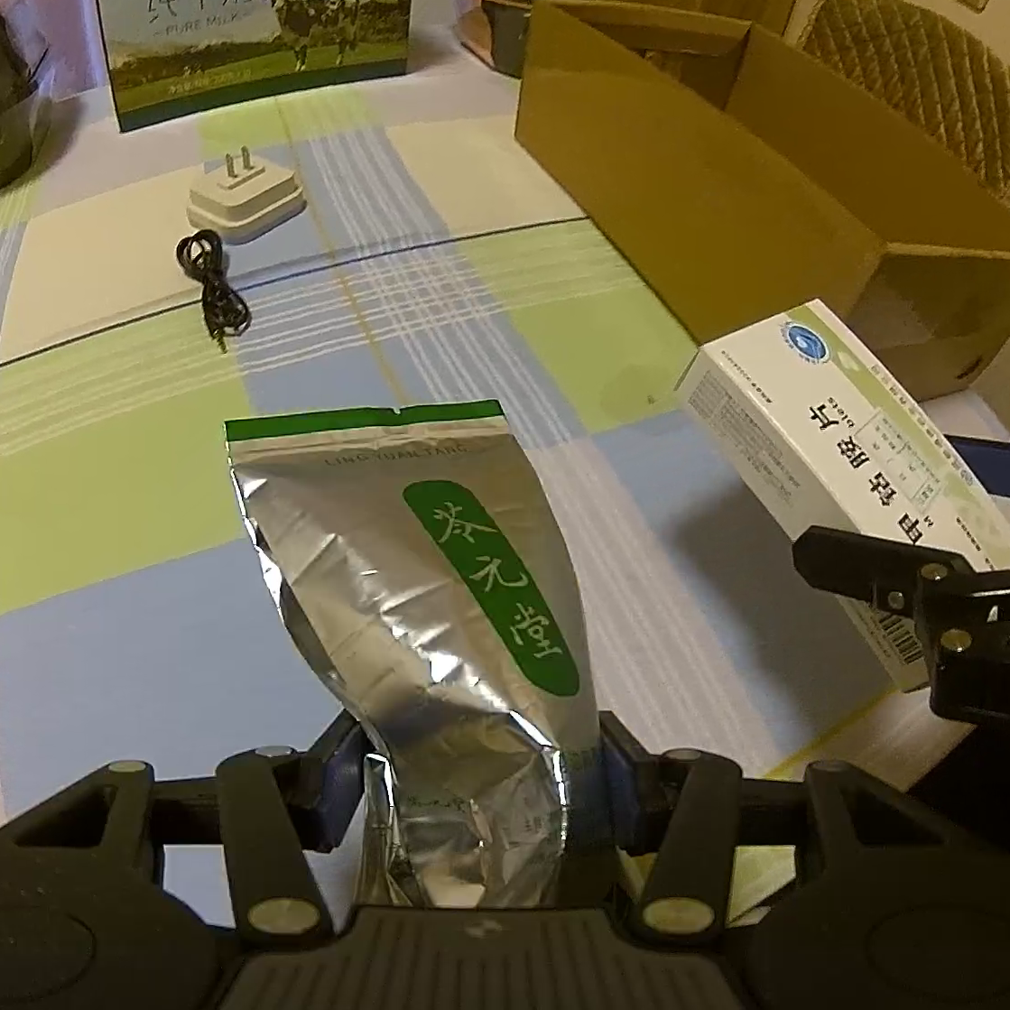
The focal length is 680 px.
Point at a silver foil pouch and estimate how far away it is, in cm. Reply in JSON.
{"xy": [423, 574], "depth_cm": 13.3}
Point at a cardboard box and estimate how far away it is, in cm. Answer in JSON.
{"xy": [755, 175], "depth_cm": 25.6}
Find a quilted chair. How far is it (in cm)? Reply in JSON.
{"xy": [937, 85], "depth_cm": 54.5}
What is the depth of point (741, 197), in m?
0.271
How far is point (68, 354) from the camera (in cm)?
31.2
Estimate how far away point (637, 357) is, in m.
0.344
